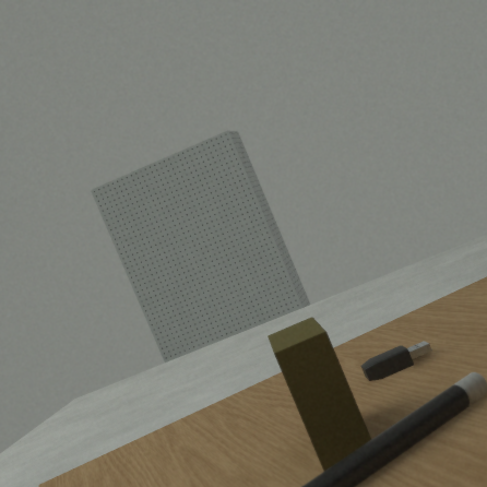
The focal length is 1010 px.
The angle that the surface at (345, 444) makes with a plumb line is 0°.
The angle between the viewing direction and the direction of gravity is 89°.
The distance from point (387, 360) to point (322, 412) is 13.1 cm.
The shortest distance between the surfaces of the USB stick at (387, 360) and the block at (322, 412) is 6.4 cm.
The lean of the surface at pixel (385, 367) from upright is 0°.
